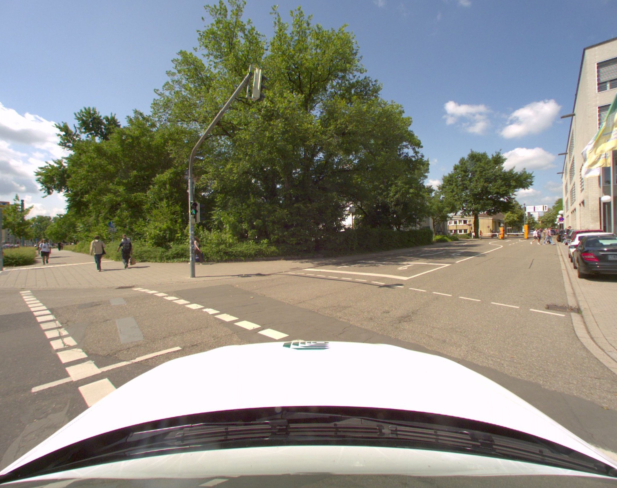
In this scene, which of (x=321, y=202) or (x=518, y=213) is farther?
(x=518, y=213)

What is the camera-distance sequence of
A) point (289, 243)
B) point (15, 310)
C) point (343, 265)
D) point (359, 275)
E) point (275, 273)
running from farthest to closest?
point (289, 243)
point (343, 265)
point (275, 273)
point (359, 275)
point (15, 310)

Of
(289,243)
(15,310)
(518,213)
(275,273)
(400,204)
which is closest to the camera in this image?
(15,310)

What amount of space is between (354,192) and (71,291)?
69.5ft

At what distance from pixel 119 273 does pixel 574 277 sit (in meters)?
18.0

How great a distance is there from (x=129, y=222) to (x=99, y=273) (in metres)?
11.1

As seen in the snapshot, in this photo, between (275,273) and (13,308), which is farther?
(275,273)

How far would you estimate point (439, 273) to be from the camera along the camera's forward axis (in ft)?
35.7

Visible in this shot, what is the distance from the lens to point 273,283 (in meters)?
9.59

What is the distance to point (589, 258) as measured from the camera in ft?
29.4

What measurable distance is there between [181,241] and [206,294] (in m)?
11.9

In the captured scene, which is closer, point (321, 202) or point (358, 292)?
point (358, 292)

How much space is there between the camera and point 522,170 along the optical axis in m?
53.1

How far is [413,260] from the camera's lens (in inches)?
631

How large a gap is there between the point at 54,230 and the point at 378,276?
83635 mm

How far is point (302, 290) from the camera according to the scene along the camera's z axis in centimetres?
807

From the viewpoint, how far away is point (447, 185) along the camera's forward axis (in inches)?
2384

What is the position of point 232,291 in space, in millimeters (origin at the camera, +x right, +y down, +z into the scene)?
(-2198, 1342, 8062)

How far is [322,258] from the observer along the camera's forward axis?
62.7ft

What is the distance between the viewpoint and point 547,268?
11798mm

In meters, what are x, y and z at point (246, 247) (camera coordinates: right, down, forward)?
(-3.96, 0.21, 17.88)

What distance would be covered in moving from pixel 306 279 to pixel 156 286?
5.32 meters

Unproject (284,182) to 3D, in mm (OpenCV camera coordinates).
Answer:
(-1727, -4379, 20002)
